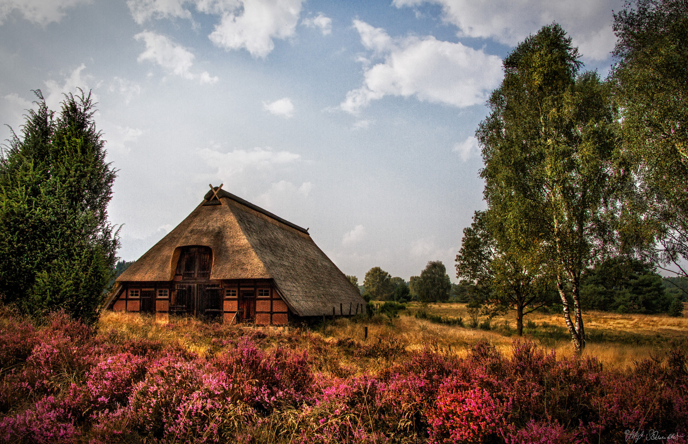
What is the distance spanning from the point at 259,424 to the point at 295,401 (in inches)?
31.3

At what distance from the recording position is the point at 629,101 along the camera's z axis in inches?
448

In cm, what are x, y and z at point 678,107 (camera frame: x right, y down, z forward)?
(1040, -356, 1028)

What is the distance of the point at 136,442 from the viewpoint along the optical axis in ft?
11.9

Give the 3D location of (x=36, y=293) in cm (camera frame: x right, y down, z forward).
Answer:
(-809, 189, 870)

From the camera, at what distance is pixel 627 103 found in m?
11.4

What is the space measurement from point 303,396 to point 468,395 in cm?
212

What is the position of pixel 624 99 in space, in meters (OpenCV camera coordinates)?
(9.81, -4.29, 11.55)

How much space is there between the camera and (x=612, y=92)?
40.7 feet

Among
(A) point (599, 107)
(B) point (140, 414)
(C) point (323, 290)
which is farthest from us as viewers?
(C) point (323, 290)

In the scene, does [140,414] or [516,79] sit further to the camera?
[516,79]

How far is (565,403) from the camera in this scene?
4.04 meters

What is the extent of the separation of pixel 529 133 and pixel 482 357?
12.0 metres

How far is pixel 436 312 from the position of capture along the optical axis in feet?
126

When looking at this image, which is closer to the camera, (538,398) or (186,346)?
(538,398)

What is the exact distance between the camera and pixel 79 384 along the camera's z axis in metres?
5.05

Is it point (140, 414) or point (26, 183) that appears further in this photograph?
point (26, 183)

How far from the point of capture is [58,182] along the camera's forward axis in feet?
30.4

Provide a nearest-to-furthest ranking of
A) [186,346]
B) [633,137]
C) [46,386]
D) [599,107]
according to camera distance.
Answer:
[46,386] < [186,346] < [633,137] < [599,107]

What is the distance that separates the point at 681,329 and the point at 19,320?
37.5 meters

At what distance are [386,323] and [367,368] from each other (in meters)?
14.9

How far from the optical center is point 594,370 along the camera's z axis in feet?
16.2

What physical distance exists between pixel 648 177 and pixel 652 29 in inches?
208
